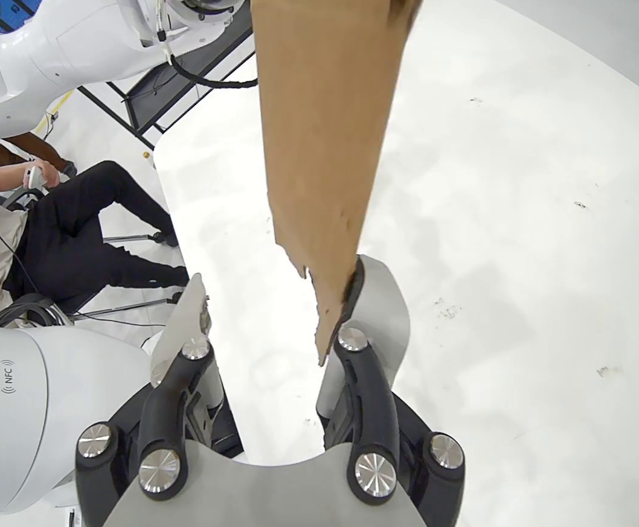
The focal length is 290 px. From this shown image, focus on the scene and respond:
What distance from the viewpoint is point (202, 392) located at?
0.08m

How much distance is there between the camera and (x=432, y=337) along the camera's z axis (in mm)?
317

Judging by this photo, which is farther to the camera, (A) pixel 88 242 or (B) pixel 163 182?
(A) pixel 88 242

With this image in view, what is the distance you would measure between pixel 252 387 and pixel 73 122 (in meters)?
3.32

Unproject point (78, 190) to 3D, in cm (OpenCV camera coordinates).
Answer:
(-85.8, -26.0, 90.8)

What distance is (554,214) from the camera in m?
0.32

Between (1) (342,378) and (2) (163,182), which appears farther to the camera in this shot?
(2) (163,182)

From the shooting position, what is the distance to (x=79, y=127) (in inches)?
89.73

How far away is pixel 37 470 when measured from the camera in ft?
0.78

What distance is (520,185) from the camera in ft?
1.12

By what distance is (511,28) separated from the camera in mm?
410

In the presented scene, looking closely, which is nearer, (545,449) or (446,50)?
(545,449)

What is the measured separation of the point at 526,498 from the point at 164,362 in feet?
1.09

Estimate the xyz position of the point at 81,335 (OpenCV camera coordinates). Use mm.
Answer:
(-327, 100, 344)

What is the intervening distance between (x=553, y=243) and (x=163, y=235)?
139.1 centimetres

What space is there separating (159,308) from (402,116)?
3.886ft

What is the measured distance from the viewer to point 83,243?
83.8cm

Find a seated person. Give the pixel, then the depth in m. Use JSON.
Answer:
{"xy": [1, 229], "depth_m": 0.743}
